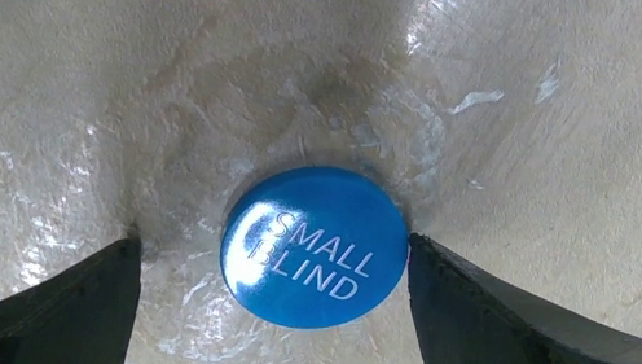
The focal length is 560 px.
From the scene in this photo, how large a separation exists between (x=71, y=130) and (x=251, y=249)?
5.3cm

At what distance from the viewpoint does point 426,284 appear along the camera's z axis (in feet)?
0.428

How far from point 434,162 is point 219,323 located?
7.7 centimetres

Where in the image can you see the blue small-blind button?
[315, 246]

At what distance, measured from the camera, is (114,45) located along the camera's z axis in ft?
0.396

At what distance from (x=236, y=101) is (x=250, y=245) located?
37 millimetres

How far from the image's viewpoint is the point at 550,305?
0.101 m

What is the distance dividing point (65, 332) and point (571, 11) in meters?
0.125

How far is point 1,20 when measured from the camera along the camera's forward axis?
0.377ft

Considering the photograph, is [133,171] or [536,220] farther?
[536,220]

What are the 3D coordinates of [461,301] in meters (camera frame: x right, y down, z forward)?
(0.026, 0.022, 0.108)

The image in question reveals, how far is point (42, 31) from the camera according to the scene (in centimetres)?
11.7

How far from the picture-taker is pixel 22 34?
0.383 feet

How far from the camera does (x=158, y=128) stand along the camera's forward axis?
13.2 cm

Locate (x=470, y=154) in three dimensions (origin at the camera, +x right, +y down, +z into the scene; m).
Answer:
(0.038, -0.007, 0.146)

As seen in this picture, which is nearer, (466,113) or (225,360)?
(466,113)

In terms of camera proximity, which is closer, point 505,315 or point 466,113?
point 505,315

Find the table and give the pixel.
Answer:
[561,31]

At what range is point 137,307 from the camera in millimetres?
145
